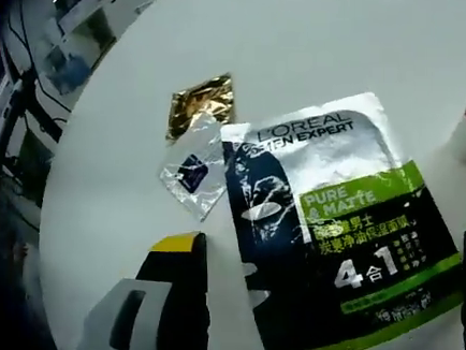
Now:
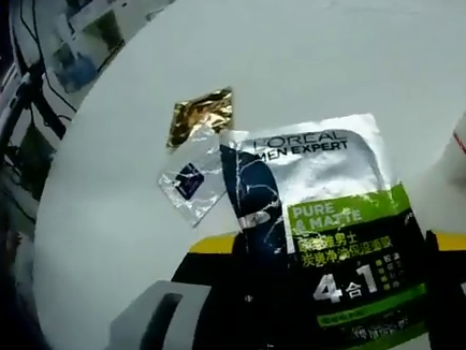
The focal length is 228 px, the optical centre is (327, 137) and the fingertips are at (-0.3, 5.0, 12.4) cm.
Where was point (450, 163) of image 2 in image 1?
[460, 143]
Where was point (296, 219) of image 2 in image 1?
[309, 207]
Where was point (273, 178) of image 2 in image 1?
[281, 168]
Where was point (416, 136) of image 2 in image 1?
[422, 116]
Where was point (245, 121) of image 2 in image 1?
[246, 109]
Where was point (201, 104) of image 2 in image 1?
[200, 92]
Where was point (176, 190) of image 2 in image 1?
[179, 184]
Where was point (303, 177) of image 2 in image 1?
[312, 163]
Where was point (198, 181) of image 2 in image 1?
[202, 173]
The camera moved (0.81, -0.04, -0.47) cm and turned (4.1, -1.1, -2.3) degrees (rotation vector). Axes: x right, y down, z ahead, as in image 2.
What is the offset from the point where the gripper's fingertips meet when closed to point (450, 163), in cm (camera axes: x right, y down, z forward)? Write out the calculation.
In image 1: (460, 143)
Lens distortion: too large to triangulate
Depth ≈ 13.8 cm
Right of the camera ≈ 8.3 cm
Down from the camera ≈ 1.8 cm
Offset = (right, down, depth) - fingertips = (8.3, 1.8, 13.8) - (-0.3, 5.0, 12.4) = (8.6, -3.2, 1.4) cm
If I closed now, would that point be between the fingertips? no
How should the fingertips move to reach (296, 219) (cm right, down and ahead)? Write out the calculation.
In image 1: (309, 207)
Lens distortion: too large to triangulate
Depth ≈ 12.6 cm
Right of the camera ≈ -1.8 cm
Down from the camera ≈ 4.8 cm
Offset = (right, down, depth) - fingertips = (-1.8, 4.8, 12.6) - (-0.3, 5.0, 12.4) = (-1.5, -0.2, 0.2) cm
If I closed now, would that point be between the fingertips? yes
